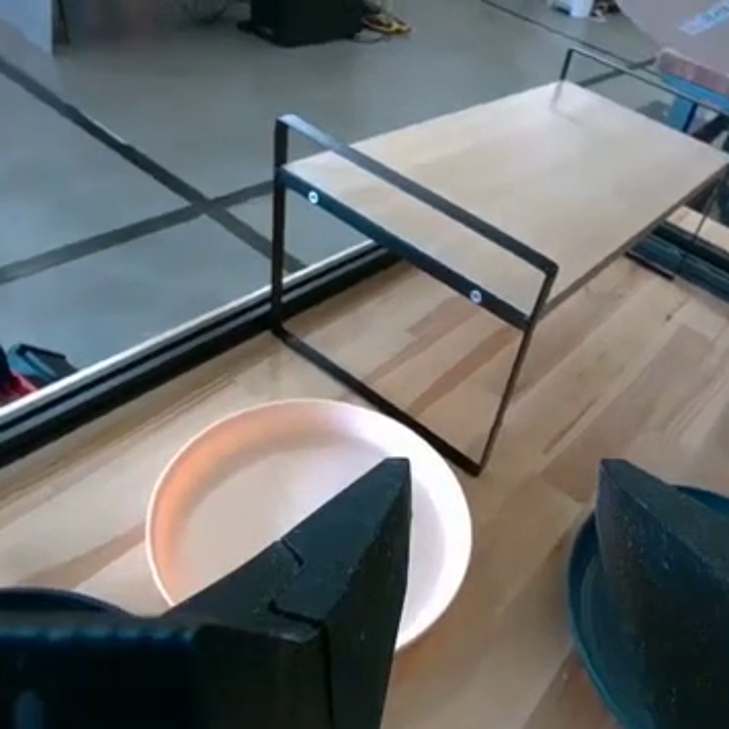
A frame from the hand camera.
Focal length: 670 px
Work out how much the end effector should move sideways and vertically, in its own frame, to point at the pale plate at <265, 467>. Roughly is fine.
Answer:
Left by 13 cm, then down by 15 cm
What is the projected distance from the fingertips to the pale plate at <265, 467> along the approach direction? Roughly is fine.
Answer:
29 cm
